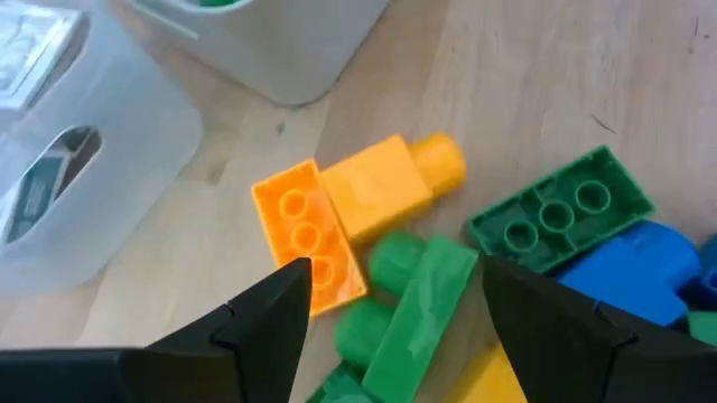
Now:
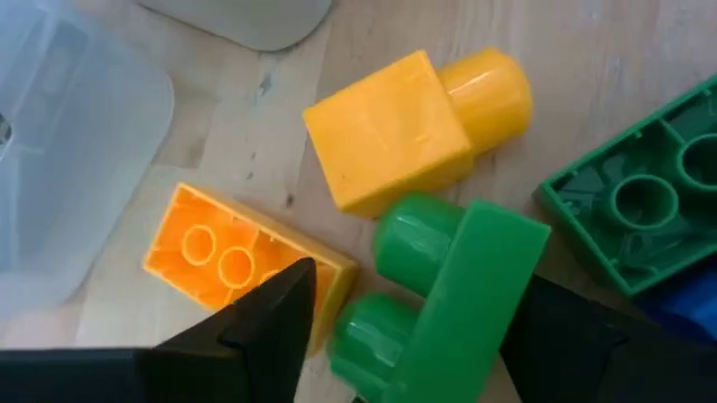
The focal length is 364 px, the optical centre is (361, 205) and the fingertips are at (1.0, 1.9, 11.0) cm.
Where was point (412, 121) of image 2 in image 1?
[394, 179]
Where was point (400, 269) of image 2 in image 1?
[385, 280]
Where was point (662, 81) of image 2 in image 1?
[542, 161]
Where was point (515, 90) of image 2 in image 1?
[456, 162]
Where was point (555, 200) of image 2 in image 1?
[474, 232]
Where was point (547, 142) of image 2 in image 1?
[474, 193]
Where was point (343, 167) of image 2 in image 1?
[350, 209]
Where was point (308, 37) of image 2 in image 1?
[316, 100]
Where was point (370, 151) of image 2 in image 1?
[365, 197]
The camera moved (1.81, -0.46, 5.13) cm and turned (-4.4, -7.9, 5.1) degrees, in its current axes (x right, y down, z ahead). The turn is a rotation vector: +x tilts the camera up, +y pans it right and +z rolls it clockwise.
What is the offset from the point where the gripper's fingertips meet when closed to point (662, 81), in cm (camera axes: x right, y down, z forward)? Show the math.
Same point in image 1: (542, 161)
Lens distortion: small
Without the rotation = (542, 161) rotated by (4.4, 7.9, -5.1) degrees = (606, 107)
Disparity in x = 606 - 662 = -56 px
Pixels from centre = 606 - 361 = 245 px
Depth = (focal length * move right - pixels from centre * move ahead) / disparity = (364 * 1.81 - 245 * 5.13) / (-56) = (658.84 - 1256.85) / (-56) = -598.01 / (-56) = 10.7 cm
Right of the camera ~ 9.0 cm
Down from the camera ~ -3.7 cm
From the fingertips = (right, down, depth) - fingertips = (9.0, -3.7, 10.7) - (1.0, 1.9, 11.0) = (8.0, -5.6, -0.3) cm
Is that point where the fingertips would close? no
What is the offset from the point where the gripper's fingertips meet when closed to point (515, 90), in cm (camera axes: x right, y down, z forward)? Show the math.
Same point in image 1: (456, 162)
Lens distortion: small
Without the rotation = (456, 162) rotated by (4.4, 7.9, -5.1) degrees = (508, 119)
Disparity in y = 119 - 90 = 29 px
Pixels from centre = 119 - 205 = -86 px
Depth = (focal length * move down - pixels from centre * move ahead) / disparity = (364 * (-0.46) - (-86) * 5.13) / 29 = (-167.44 - (-441.18)) / 29 = 273.74 / 29 = 9.4 cm
Right of the camera = (x - centre x) * depth / focal length = (515 - 361) * 9.4 / 364 = 4.0 cm
Down from the camera = (y - centre y) * depth / focal length = (90 - 205) * 9.4 / 364 = -3.0 cm
From the fingertips = (right, down, depth) - fingertips = (4.0, -3.0, 9.4) - (1.0, 1.9, 11.0) = (3.0, -4.9, -1.6) cm
Is that point where the fingertips would close? no
